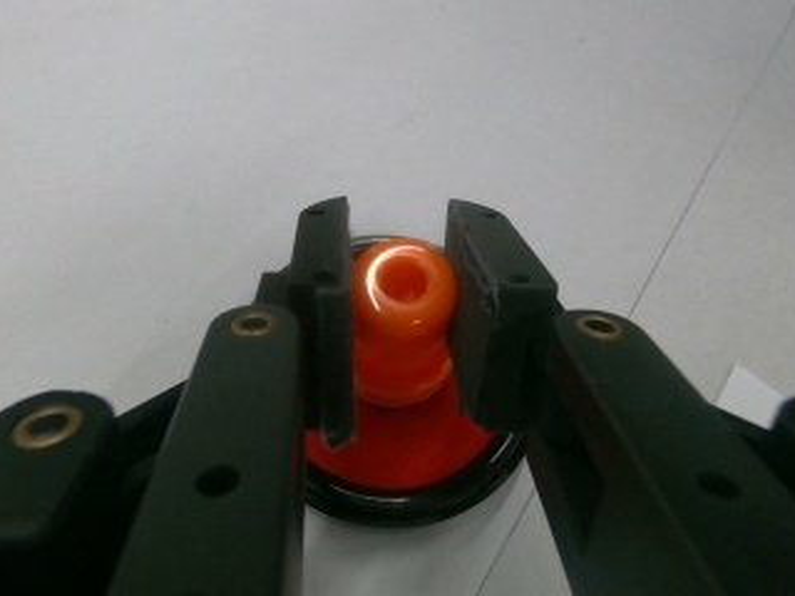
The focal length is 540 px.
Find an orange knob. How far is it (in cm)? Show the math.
Location: (406, 291)
Opposite edges: (404, 239), (404, 403)
Apparent span = 403 - 239 = 164 px
Physical span ~ 3.2 cm
Distance = focal length * physical span / apparent span = 540 * 3.2 / 164 = 10.5 cm
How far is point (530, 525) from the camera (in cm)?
11.4
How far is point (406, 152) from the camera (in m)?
0.166
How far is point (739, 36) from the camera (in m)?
0.204
